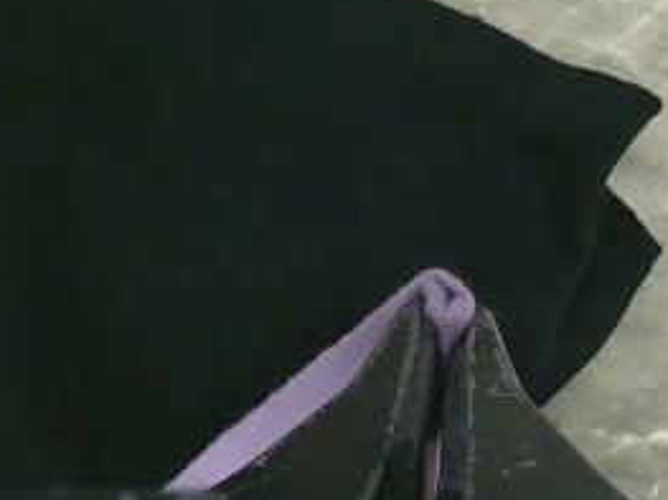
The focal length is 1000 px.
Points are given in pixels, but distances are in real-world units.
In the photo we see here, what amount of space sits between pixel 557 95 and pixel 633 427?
0.329ft

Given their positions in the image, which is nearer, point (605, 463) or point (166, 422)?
point (166, 422)

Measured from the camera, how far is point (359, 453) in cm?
9.1

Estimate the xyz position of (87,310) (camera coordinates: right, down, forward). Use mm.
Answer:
(-56, 14, 242)

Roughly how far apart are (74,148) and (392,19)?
0.274 ft

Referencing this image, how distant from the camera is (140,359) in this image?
0.240 meters

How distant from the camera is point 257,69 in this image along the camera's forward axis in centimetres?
25.1

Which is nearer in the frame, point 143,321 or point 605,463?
point 143,321

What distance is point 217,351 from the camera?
241mm

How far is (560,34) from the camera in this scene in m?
0.291

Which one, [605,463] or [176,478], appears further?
[605,463]

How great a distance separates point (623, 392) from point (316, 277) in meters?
0.099

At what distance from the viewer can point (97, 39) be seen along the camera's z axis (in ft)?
0.824

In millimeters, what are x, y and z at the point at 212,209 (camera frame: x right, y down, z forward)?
(-28, -10, 246)

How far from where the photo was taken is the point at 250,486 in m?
0.084

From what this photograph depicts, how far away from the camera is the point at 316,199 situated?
0.805ft

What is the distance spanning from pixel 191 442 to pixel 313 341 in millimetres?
36

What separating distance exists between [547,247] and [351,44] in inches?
2.80

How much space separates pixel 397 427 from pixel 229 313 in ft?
0.486

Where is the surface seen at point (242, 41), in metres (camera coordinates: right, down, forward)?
(-0.022, -0.052, 0.253)

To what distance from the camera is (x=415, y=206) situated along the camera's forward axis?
24.4 centimetres
